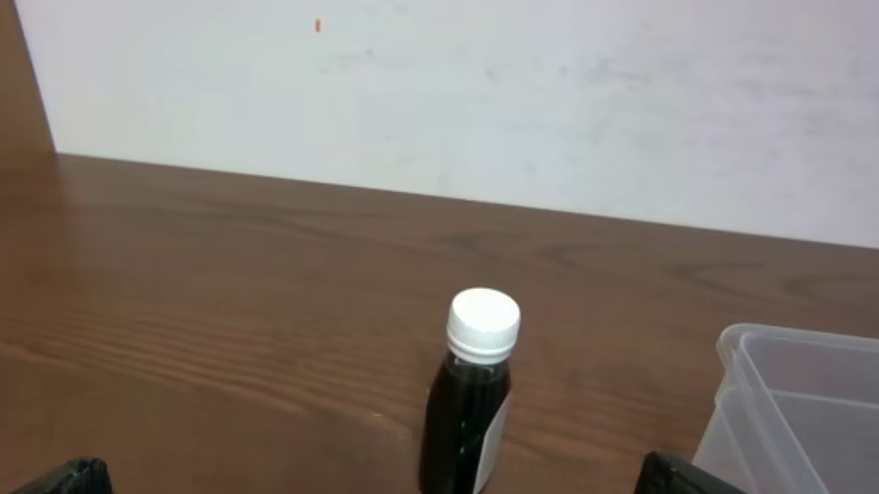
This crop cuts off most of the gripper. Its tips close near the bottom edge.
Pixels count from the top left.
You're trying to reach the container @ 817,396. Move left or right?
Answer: right
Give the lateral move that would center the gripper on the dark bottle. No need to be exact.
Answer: right 5 cm
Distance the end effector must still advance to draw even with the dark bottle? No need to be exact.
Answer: approx. 13 cm
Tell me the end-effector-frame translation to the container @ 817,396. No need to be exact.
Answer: right 22 cm, down 9 cm and forward 15 cm
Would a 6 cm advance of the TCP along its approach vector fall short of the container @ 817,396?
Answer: yes
